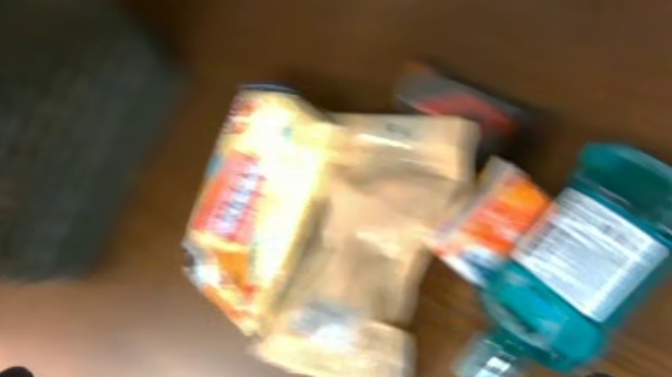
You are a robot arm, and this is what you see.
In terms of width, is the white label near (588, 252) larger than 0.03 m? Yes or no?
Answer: yes
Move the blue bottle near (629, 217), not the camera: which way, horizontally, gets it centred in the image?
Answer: left
